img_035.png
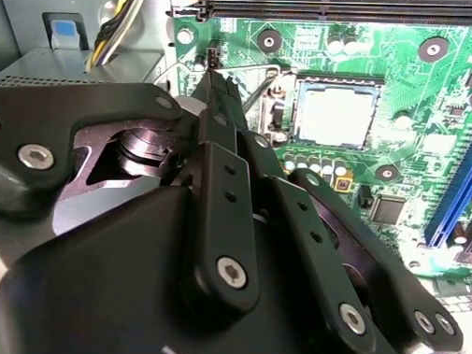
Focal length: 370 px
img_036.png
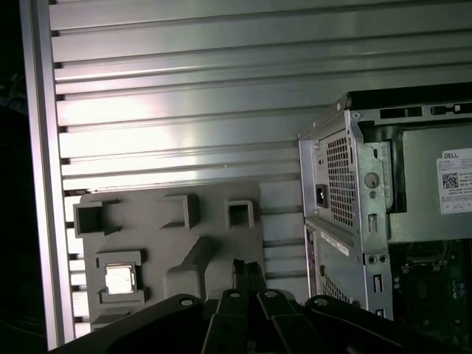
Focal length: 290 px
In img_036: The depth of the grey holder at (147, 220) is 0.353 metres.
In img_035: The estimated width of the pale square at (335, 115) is 0.039 metres.
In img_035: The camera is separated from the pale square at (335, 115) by 0.196 metres.
